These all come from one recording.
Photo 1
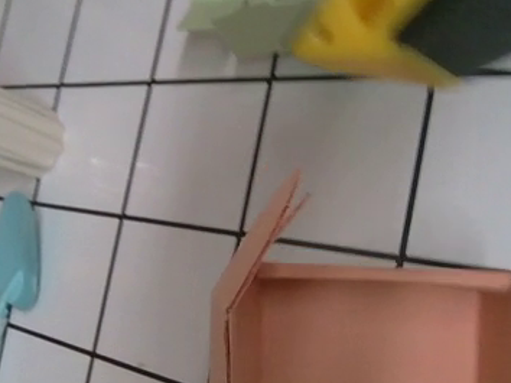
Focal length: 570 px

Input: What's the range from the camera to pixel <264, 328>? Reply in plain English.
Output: Seen from the camera, pixel <264, 328> lies at a depth of 12.7 in.
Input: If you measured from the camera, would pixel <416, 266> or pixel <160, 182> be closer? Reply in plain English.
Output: Of the two, pixel <416, 266> and pixel <160, 182>, the one nearest the camera is pixel <416, 266>.
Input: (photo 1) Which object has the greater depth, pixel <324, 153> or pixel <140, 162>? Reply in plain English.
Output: Between pixel <324, 153> and pixel <140, 162>, the one lying at greater depth is pixel <140, 162>.
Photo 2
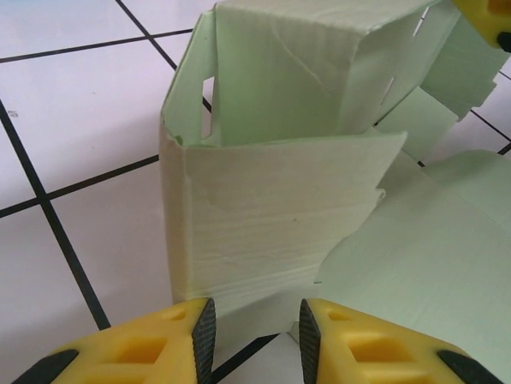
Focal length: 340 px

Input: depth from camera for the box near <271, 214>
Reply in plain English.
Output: Looking through the camera, the box near <271, 214> is about 3.1 in away.
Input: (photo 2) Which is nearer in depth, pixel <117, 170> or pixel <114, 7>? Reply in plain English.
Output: Depth-wise, of pixel <117, 170> and pixel <114, 7>, the nearer is pixel <117, 170>.
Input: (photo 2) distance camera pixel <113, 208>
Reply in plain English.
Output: Pixel <113, 208> sits 5.9 in from the camera.
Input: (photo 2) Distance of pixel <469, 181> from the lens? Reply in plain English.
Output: The depth at pixel <469, 181> is 8.5 in.
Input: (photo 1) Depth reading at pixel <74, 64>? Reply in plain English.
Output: Pixel <74, 64> sits 18.4 in from the camera.
